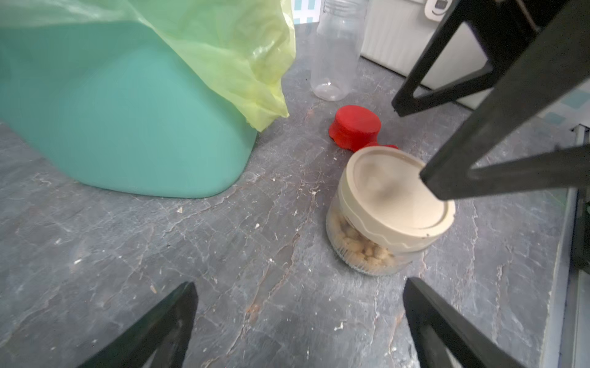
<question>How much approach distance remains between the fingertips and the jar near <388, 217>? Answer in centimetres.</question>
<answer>4.4 centimetres</answer>
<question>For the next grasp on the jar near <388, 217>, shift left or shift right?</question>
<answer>right</answer>
